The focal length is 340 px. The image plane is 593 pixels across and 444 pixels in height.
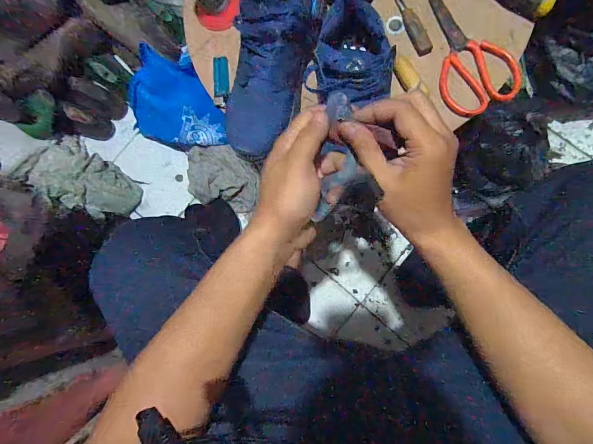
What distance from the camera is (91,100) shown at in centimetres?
92.0

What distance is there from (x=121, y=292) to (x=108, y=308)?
5.5 centimetres

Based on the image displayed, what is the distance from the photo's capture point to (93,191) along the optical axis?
2.783ft

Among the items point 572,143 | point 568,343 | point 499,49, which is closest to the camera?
point 568,343

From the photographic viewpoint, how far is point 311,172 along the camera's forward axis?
293 mm

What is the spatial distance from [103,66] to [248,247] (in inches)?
33.80

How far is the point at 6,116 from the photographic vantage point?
788 millimetres

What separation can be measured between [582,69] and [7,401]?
1.18 m

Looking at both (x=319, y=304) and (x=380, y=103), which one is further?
(x=319, y=304)

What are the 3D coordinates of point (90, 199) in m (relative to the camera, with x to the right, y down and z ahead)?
(-0.489, -0.052, 0.840)

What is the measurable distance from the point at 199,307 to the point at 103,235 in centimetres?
66.0

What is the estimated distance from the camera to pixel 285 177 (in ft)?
0.93

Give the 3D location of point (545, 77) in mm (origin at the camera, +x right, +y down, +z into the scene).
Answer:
(533, -308, 692)

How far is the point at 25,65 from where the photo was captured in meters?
0.79

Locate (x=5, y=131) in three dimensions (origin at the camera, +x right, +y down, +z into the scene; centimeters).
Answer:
(-65.0, -20.2, 80.0)

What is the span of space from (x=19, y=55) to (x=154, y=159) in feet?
1.13

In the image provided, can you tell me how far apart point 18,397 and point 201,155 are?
0.57 meters

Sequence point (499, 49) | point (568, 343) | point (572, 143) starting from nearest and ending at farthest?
1. point (568, 343)
2. point (499, 49)
3. point (572, 143)

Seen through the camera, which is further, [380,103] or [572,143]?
[572,143]

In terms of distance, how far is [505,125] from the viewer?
64.6cm

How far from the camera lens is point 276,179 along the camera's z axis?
11.37 inches

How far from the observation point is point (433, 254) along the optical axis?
30.7 centimetres

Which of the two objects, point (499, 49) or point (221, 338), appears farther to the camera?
point (499, 49)
